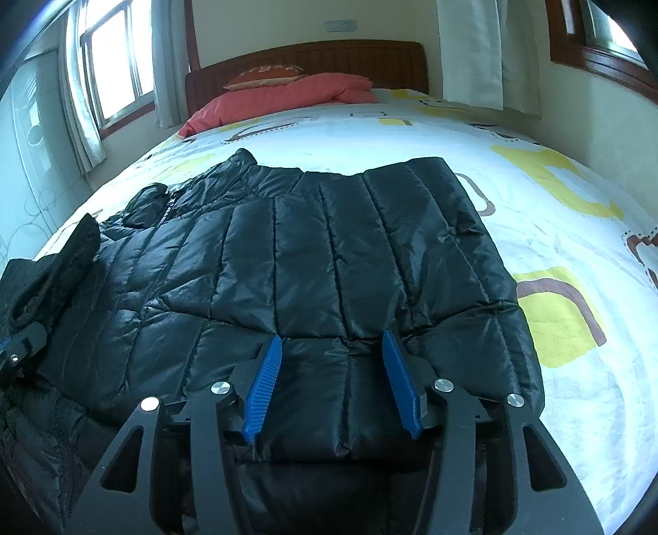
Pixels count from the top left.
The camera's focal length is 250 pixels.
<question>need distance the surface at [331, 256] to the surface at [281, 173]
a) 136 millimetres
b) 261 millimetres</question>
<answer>a</answer>
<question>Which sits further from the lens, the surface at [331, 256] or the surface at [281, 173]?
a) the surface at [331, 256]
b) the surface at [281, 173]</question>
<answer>b</answer>
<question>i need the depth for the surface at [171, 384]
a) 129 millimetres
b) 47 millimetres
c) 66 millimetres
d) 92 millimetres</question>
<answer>d</answer>
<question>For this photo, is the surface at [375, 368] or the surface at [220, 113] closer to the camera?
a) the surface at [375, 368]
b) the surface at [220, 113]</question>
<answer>a</answer>
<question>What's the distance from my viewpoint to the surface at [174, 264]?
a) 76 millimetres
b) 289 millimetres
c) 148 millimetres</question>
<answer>c</answer>
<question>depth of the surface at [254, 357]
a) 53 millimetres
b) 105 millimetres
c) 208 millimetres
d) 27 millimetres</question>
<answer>b</answer>
